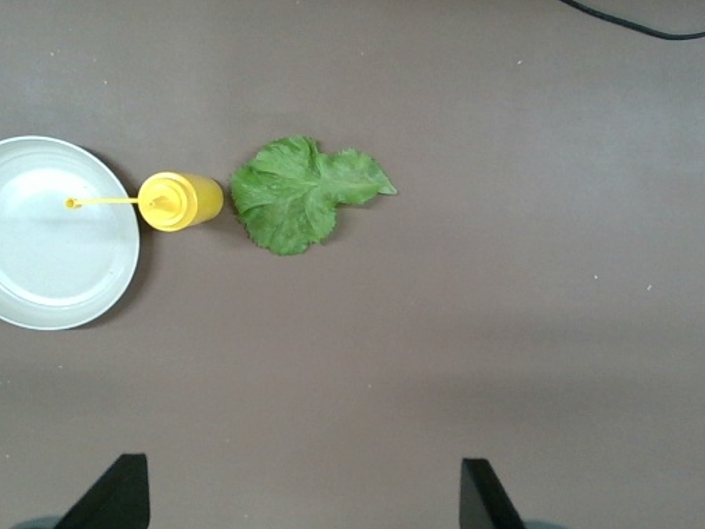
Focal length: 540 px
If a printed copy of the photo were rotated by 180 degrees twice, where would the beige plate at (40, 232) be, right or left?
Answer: left
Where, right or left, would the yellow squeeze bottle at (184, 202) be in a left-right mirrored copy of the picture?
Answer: right
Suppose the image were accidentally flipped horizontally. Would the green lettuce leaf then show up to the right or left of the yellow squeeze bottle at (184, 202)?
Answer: left
